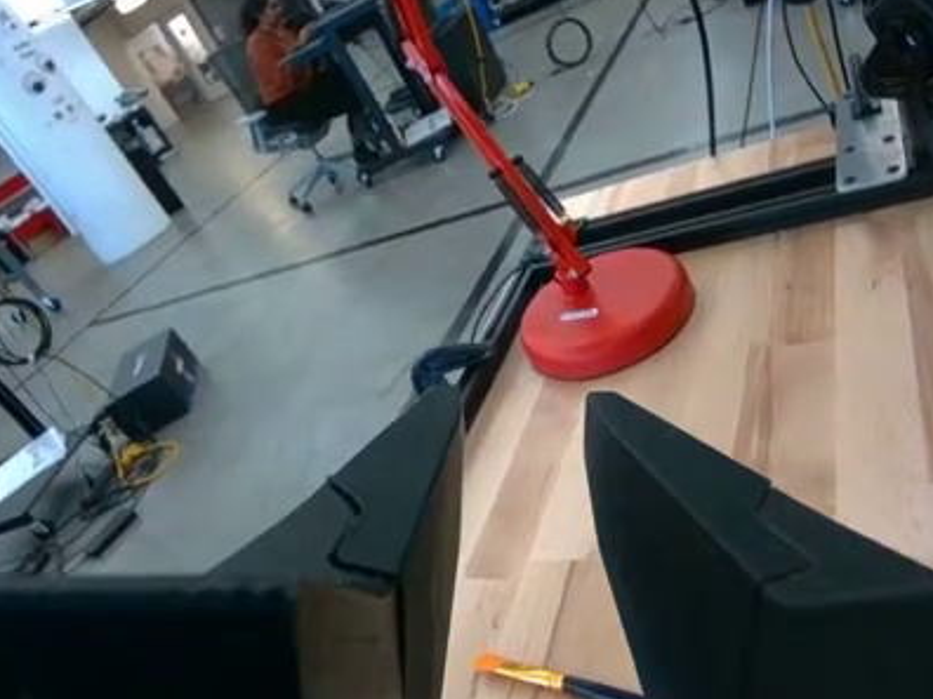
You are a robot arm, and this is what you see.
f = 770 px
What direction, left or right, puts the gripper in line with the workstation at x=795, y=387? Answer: right
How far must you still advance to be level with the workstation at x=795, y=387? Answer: 33.4 cm
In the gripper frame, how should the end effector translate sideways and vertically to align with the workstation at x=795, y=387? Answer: 20.4 cm to the right, 16.8 cm down
